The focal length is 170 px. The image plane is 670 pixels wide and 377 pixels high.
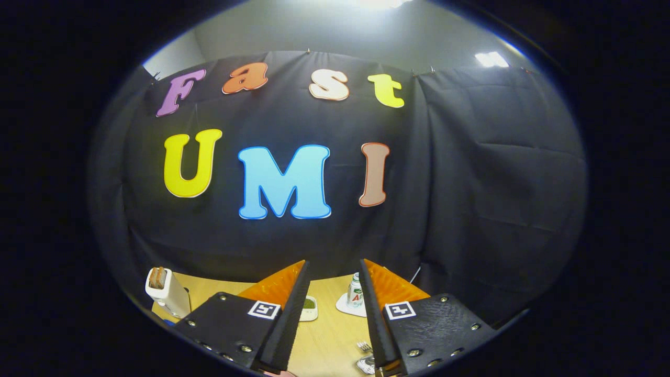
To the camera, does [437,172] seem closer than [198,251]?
No

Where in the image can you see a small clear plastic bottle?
(356,295)

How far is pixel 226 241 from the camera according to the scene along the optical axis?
553mm

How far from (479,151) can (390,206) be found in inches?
22.11

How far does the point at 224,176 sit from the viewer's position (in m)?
0.523

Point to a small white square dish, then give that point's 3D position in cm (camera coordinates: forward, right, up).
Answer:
(309, 308), at (49.1, -10.9, -47.2)

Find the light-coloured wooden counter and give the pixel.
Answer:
[327, 334]

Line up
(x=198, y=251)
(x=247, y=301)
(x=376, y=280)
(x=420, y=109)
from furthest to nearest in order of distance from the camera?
(x=420, y=109), (x=198, y=251), (x=376, y=280), (x=247, y=301)

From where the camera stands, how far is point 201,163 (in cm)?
47.4

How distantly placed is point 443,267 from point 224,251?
1.065 metres

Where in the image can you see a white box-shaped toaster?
(170,296)

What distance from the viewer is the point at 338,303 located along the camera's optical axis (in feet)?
1.756

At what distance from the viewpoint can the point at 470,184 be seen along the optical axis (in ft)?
2.107

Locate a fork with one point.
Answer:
(364,345)

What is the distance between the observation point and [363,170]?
72.7 cm

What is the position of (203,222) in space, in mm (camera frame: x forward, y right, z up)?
(509, -530, -123)

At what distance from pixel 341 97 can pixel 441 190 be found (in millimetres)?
725

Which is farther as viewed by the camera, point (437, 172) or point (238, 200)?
point (437, 172)

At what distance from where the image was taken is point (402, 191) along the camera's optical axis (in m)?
0.843

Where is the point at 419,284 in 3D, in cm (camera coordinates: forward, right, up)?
(85.6, 50.5, -63.8)

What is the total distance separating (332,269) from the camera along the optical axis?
2.442 feet

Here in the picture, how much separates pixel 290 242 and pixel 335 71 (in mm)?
893
